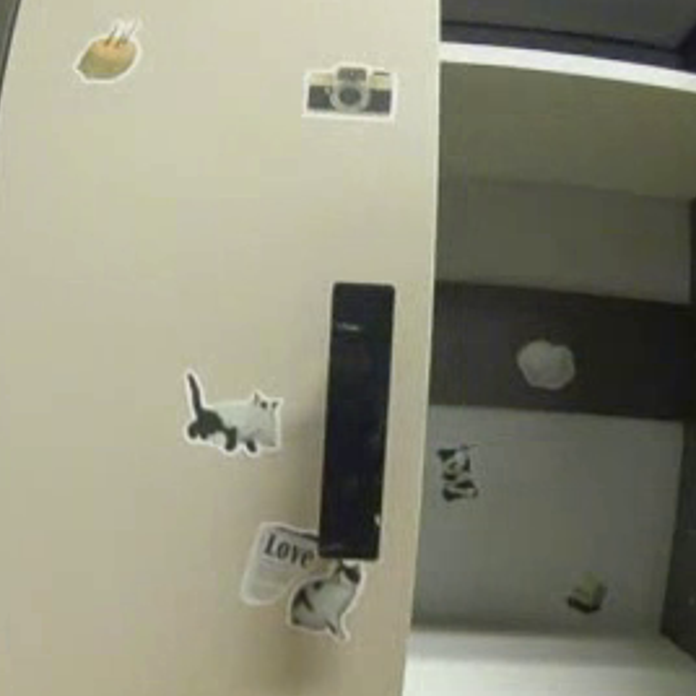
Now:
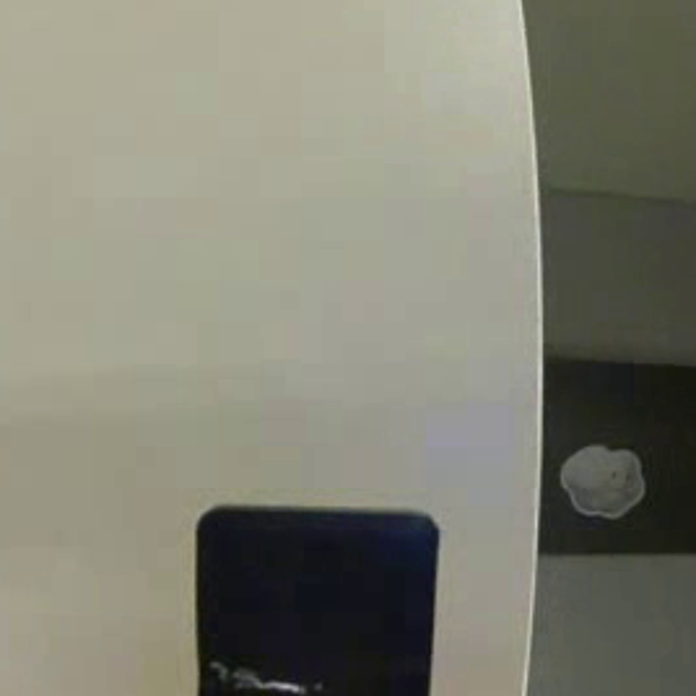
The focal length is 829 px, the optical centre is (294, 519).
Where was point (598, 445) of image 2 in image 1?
[543, 341]
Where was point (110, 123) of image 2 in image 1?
[294, 173]
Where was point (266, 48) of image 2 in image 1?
[350, 147]
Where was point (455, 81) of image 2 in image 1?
[417, 162]
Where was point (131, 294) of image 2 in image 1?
[301, 234]
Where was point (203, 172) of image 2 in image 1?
[327, 193]
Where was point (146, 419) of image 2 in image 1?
[305, 275]
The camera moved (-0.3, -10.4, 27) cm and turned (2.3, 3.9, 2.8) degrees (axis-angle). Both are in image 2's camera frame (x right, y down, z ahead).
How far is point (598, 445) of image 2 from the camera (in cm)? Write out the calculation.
Same point in image 1: (543, 341)
Lens distortion: too large to triangulate
Depth by eye: about 42.4 cm
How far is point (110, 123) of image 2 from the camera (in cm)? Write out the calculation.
Same point in image 1: (294, 173)
Lens distortion: too large to triangulate
Depth by eye: about 13.6 cm
